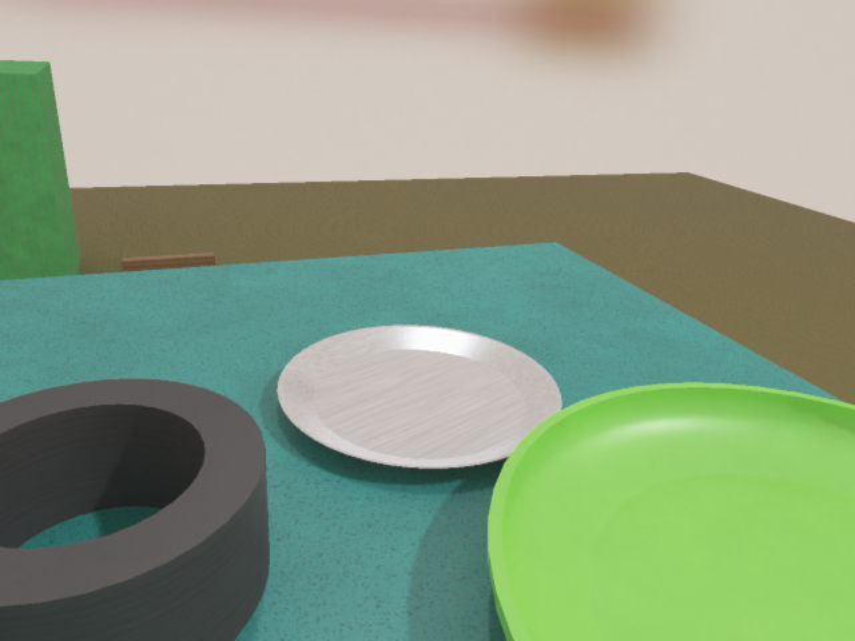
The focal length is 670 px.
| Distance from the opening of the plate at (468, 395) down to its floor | 0.8 centimetres |
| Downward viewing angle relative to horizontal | 24° |
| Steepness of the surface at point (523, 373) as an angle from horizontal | 26° |
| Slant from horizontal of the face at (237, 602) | 90° |
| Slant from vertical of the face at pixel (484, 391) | 90° |
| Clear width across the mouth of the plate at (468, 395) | 14.7 centimetres |
